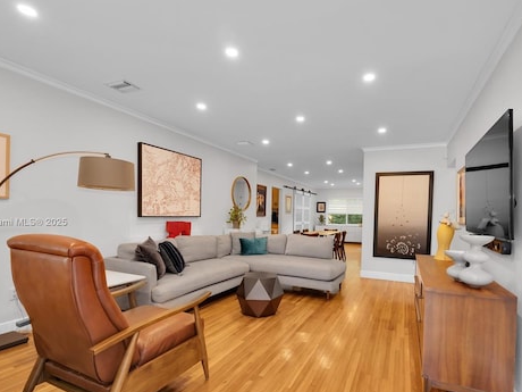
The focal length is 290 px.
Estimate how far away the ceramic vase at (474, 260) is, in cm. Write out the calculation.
Edges: (476, 234), (476, 287)
Physical size ≈ 35.5 cm
Size in pixels = 287 - 234 = 53 px
Depth = focal length · physical size / size in pixels = 290 · 35.5 / 53 = 194.2 cm
